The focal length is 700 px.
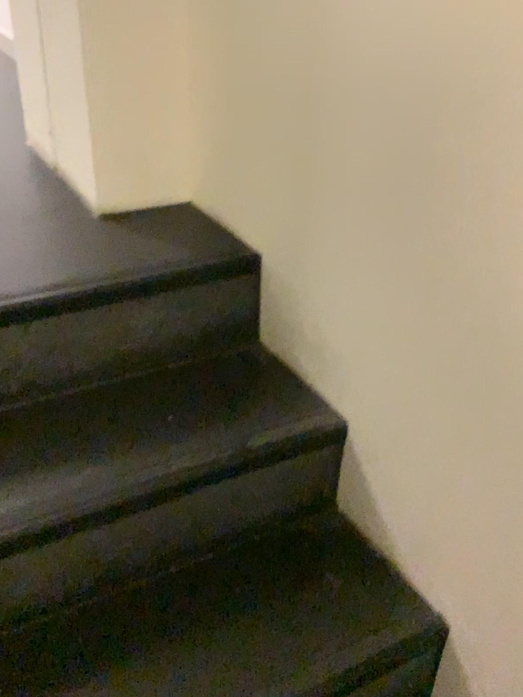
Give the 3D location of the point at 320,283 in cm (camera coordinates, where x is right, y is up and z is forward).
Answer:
(9, 10, 104)

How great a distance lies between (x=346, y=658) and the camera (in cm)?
91

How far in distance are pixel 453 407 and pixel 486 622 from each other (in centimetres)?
28

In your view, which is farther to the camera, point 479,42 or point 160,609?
point 160,609

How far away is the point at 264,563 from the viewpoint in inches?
41.8

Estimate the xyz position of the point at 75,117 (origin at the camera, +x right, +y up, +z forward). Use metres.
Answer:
(-0.36, 0.44, 1.33)

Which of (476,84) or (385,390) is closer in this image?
(476,84)

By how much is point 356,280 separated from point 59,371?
0.49 m

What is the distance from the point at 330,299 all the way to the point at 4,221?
2.24 ft

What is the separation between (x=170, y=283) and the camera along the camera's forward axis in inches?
44.2

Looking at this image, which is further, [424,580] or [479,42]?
[424,580]

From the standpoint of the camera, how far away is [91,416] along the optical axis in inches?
42.0

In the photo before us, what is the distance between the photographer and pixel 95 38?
114 centimetres

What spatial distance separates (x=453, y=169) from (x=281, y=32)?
1.25ft

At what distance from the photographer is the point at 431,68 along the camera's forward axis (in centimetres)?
73

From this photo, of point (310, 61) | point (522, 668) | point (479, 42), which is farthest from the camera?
point (310, 61)

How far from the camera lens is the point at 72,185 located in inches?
56.0

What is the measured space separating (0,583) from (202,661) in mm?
276

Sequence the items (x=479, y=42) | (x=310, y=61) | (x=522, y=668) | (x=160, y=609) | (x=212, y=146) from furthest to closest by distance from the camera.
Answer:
(x=212, y=146), (x=160, y=609), (x=310, y=61), (x=522, y=668), (x=479, y=42)

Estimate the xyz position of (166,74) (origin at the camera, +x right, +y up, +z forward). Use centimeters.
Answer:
(-17, 48, 123)

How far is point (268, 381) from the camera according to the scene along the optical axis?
1.15m

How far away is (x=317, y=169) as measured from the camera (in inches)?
38.1

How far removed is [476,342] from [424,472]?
0.22 metres
